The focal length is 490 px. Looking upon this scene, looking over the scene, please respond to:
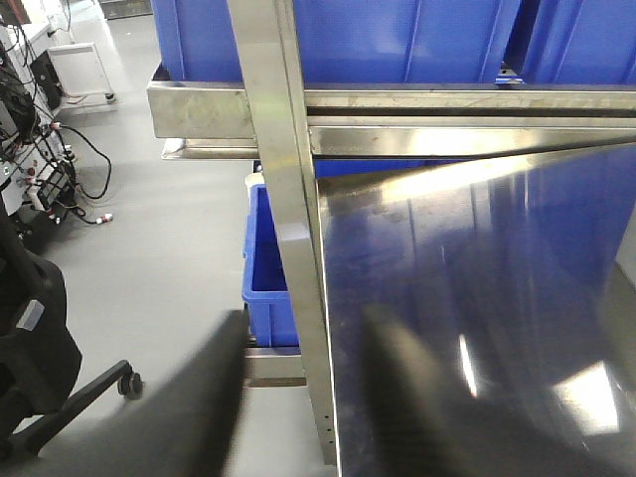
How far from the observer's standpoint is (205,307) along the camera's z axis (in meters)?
1.582

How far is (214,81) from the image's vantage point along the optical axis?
65.4 cm

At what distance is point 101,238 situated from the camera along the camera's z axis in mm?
1922

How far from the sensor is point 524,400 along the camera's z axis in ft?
1.180

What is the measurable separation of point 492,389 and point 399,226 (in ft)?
0.680

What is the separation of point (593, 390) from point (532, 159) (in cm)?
32.3

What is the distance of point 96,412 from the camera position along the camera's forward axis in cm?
129.8

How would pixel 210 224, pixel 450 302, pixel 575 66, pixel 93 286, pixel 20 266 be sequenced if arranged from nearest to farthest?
pixel 450 302 < pixel 575 66 < pixel 20 266 < pixel 93 286 < pixel 210 224

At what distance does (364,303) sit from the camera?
453mm

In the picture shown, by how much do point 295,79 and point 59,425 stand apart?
3.029 ft

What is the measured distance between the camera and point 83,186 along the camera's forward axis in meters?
2.277

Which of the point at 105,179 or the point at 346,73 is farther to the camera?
the point at 105,179

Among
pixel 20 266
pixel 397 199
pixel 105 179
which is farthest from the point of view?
pixel 105 179

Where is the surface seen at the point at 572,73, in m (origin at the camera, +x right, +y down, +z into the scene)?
(0.348, -0.188, 0.648)

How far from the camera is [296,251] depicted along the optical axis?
2.230ft

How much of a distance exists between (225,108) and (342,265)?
0.854 ft

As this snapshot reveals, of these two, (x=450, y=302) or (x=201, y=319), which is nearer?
(x=450, y=302)

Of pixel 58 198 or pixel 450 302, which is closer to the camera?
pixel 450 302

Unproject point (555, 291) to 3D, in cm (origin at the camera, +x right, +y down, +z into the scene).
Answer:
(22.0, 6.7, 43.9)

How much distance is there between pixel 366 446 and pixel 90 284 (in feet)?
5.246

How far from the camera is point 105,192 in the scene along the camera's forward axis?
2189mm

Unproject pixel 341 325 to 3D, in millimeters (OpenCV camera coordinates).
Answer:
(30, 96, 434)

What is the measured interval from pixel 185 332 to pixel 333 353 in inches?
46.91
